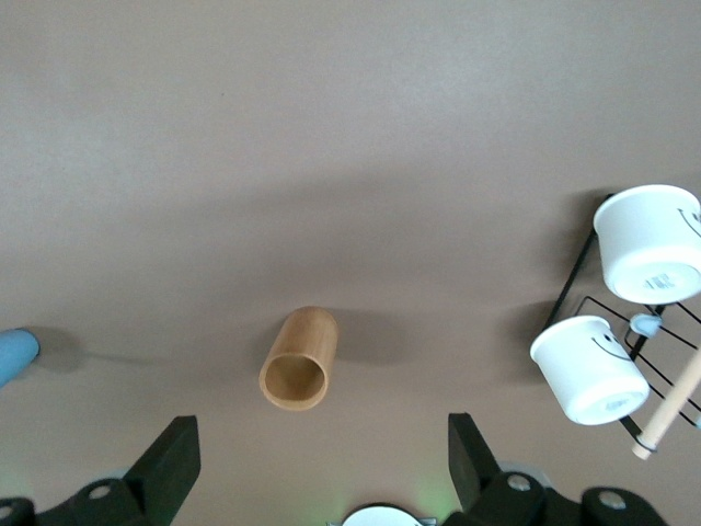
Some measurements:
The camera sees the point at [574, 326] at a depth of 18.4 inches.
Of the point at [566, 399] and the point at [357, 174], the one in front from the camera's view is the point at [566, 399].
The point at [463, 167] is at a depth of 20.5 inches.
